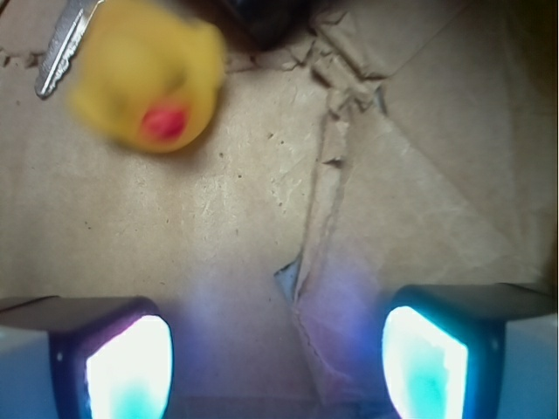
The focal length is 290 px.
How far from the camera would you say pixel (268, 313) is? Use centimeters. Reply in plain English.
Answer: Measured from the camera, pixel (268, 313) is 7.5 cm away.
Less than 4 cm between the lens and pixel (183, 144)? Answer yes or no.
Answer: No
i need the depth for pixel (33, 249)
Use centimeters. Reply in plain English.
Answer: From where the picture was taken, pixel (33, 249) is about 7.4 cm away.
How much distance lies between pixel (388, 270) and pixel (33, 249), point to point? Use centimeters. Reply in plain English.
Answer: The actual distance between pixel (388, 270) and pixel (33, 249) is close to 9.6 cm.
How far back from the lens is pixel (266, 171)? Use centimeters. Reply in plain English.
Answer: The distance between the lens and pixel (266, 171) is 7.7 cm.
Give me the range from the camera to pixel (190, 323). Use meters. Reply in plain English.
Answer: In camera coordinates, pixel (190, 323) has a depth of 0.075 m.
